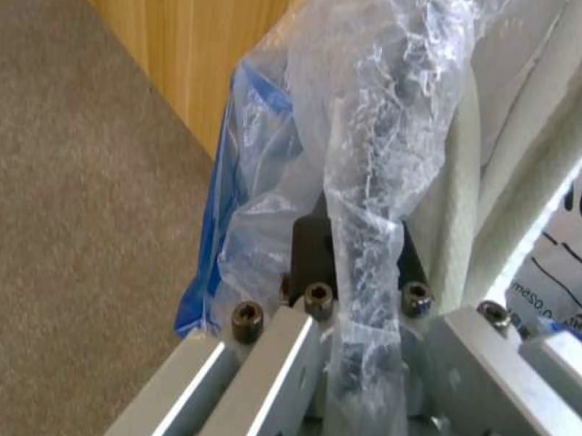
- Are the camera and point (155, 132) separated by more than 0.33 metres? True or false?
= True.
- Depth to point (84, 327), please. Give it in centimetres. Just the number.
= 36.2
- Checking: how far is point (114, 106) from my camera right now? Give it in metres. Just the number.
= 0.497
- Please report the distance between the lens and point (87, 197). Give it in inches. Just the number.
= 16.8
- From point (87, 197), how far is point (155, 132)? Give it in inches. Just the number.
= 4.4
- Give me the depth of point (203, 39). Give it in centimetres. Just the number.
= 41.0
